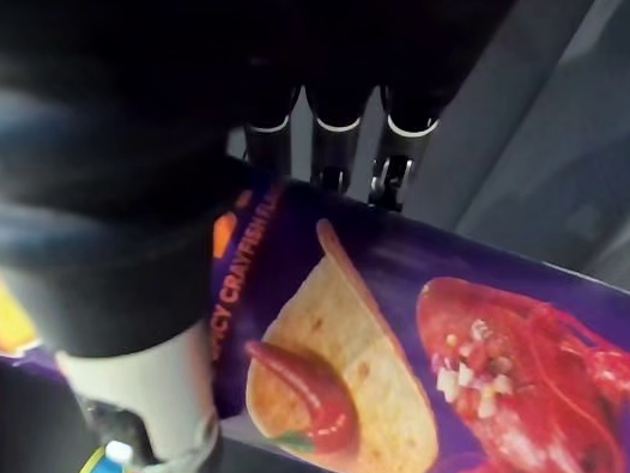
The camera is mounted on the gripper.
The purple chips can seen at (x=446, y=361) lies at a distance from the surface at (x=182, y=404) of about 60 mm.
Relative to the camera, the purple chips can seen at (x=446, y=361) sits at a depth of 87 mm.
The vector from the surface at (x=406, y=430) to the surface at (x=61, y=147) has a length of 90 mm.
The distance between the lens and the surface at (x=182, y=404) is 67 mm.
